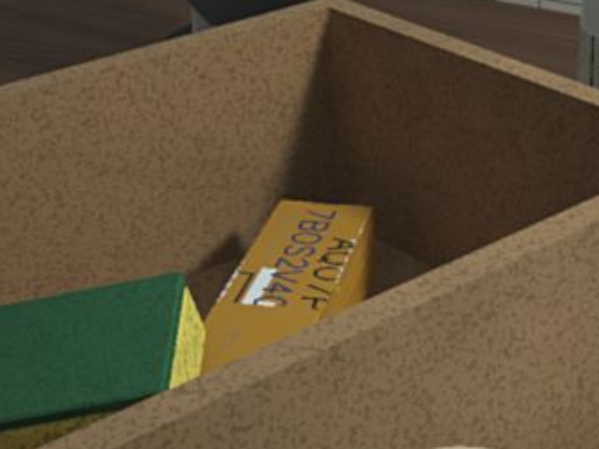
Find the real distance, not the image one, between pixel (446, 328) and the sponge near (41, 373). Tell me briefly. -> They're about 152 mm apart.
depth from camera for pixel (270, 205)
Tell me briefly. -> Close to 717 mm.
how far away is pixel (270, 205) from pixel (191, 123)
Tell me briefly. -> Best guess: 70 mm.
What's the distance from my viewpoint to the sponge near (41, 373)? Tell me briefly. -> About 513 mm from the camera.
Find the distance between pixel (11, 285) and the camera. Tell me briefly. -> Approximately 641 mm.
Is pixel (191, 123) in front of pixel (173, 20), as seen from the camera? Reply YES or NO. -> YES
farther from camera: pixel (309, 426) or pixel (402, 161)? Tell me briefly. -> Pixel (402, 161) is further away.
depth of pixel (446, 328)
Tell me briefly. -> That's 447 mm.
